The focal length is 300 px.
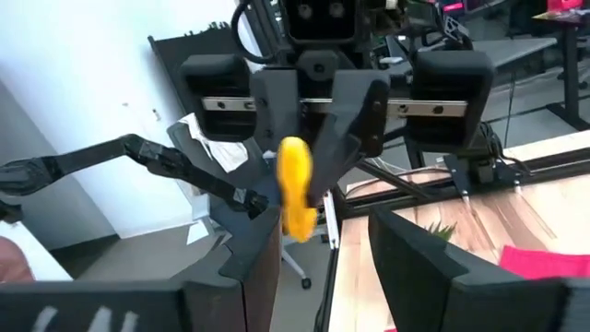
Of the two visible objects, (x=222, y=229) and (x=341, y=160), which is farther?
(x=222, y=229)

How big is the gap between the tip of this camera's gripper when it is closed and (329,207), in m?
0.667

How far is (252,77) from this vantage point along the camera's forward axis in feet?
0.571

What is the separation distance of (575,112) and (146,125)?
375.1 cm

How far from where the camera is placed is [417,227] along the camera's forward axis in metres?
0.084

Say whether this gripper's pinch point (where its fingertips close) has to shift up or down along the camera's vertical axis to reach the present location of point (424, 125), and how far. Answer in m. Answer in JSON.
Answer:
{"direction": "up", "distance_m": 0.044}

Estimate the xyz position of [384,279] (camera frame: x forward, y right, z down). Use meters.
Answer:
(0.089, 0.025, 0.034)

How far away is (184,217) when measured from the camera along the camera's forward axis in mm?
3475

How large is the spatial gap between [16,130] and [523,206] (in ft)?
13.147

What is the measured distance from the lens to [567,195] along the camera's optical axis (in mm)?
601

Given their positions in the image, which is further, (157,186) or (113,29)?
(157,186)

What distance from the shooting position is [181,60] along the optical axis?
115.51 inches

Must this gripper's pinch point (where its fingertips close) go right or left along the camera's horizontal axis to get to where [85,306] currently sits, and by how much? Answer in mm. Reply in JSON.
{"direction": "left", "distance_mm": 36}

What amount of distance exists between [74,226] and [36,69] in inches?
75.55

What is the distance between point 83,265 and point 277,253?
14.351 ft

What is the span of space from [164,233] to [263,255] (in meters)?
3.825

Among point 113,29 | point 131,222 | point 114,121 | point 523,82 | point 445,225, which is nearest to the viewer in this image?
point 445,225

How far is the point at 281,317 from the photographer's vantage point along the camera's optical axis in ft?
5.840

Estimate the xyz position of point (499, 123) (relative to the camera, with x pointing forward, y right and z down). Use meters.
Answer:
(2.684, 1.802, -0.397)

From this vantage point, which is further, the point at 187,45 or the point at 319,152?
the point at 187,45

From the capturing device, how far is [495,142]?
675 mm

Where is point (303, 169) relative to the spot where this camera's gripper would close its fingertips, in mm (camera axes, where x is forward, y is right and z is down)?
(21, -9, -17)

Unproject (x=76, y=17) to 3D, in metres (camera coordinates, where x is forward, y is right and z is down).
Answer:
(2.504, -1.905, -1.272)

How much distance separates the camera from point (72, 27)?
2.525 m

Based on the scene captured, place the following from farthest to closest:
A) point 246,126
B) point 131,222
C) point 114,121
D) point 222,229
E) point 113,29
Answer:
point 131,222 > point 114,121 > point 113,29 > point 222,229 > point 246,126

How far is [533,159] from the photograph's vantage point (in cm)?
71.7
